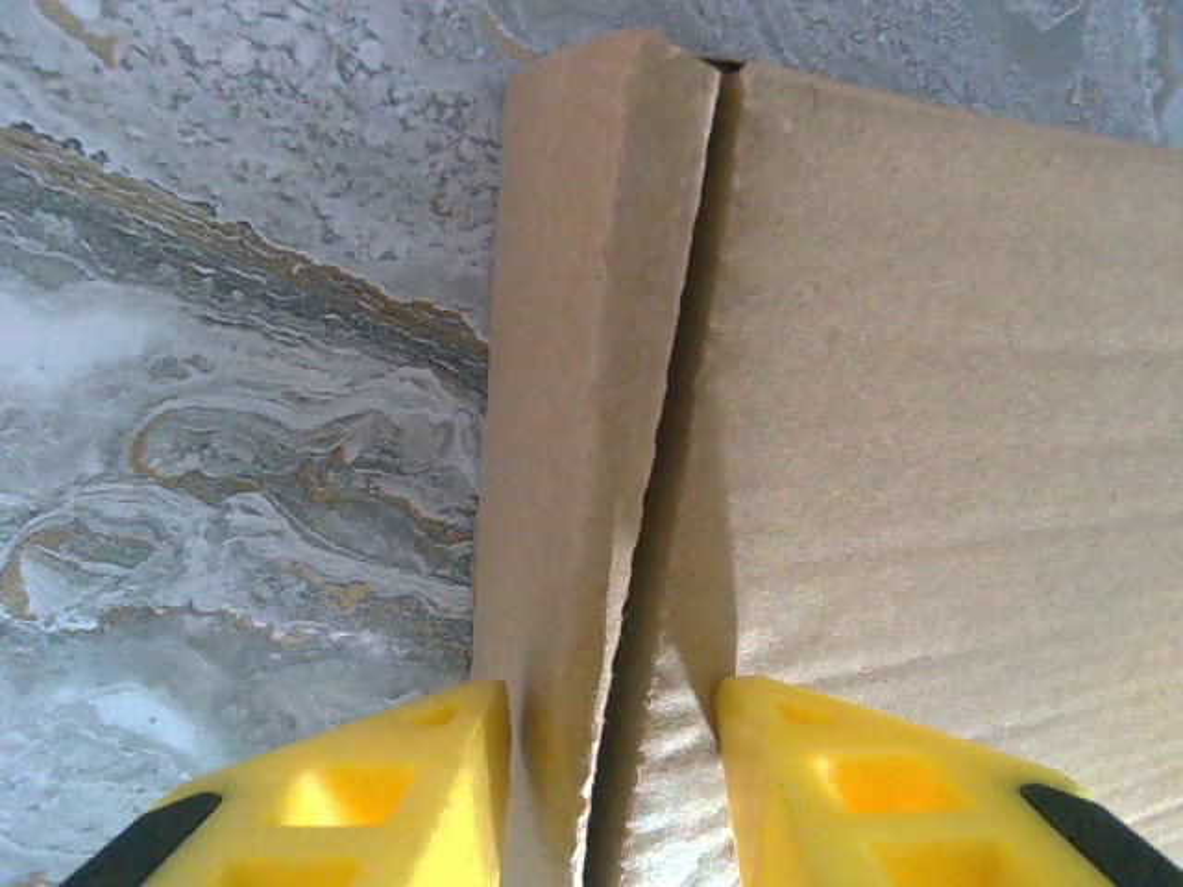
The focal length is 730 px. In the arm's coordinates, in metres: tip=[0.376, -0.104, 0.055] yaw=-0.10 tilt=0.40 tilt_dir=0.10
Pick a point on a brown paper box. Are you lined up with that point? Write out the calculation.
Brown paper box: pixel (914, 475)
Going straight down, the gripper lands at: (610, 717)
Error right in the image ≈ 0.047 m
Error up in the image ≈ 0.025 m
Image right, in the arm's axes = (cos(yaw), sin(yaw)) = (cos(-0.10), sin(-0.10)) = (0.995, -0.100)
Image up, in the arm's axes = (-sin(yaw), cos(yaw)) = (0.100, 0.995)
Move = error right × image right + error up × image up = 0.047 × (0.995, -0.100) + 0.025 × (0.100, 0.995) = (0.049, 0.020) m
New position = tip + move = (0.376, -0.104) + (0.049, 0.020) = (0.425, -0.084) m
Length of the move = √(0.049² + 0.020²) = 0.053 m
Lined up (within 0.02 m)? 0.053 ≥ 0.02, so no
